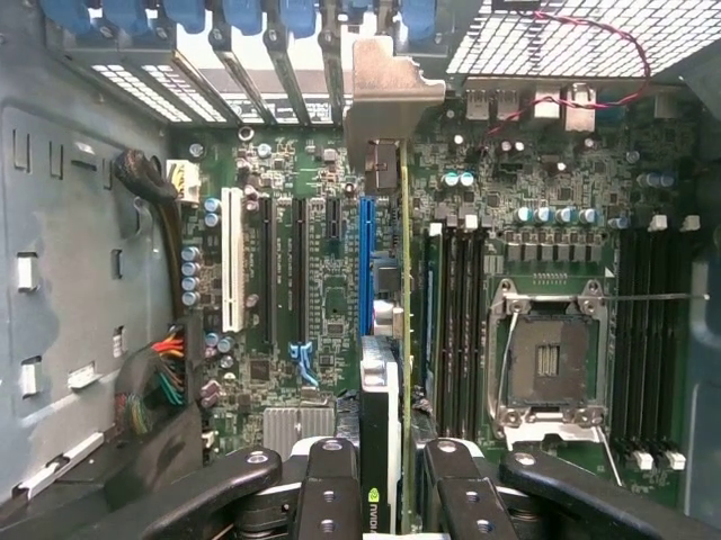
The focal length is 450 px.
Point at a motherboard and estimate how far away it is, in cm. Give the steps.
Pixel: (316, 293)
Opposite edges: (184, 297), (684, 303)
Apparent size = √((684 - 184)² + (303 - 297)²) = 500 px
Real size ≈ 31.4 cm
Distance from the camera = focal length × real size / apparent size = 450 × 31.4 / 500 = 28.3 cm
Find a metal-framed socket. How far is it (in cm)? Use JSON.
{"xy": [546, 360], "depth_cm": 28.1}
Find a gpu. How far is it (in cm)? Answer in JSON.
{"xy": [389, 416], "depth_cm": 12.2}
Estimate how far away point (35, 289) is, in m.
0.161
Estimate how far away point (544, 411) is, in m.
0.281
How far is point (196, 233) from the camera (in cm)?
27.4
